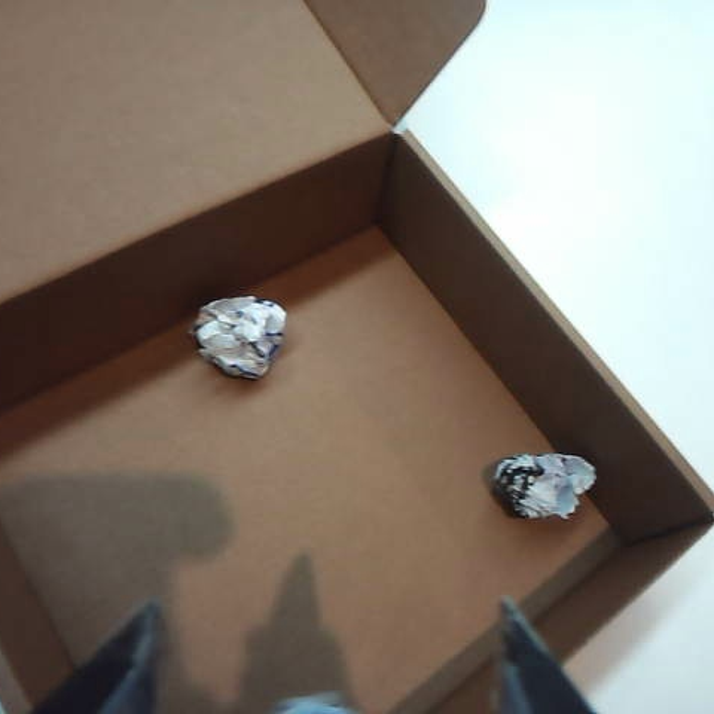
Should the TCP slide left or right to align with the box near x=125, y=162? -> Left
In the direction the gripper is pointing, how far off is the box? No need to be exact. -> 7in
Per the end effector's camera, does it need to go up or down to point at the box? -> Up
